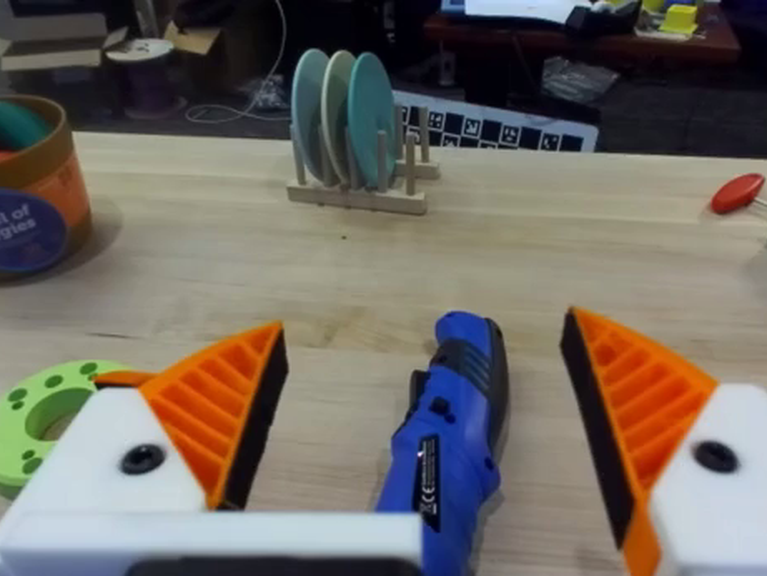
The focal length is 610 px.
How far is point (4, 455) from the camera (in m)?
0.317
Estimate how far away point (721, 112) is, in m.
3.080
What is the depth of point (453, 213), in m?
0.545
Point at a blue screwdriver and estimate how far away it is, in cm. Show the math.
Pixel: (446, 441)
Endpoints: (390, 442), (497, 467)
Span in pixels = √((497 − 390)² + (467 − 442)²) = 110 px
Actual span ≈ 5.5 cm
Distance = focal length × actual span / span in pixels = 610 × 5.5 / 110 = 30.5 cm
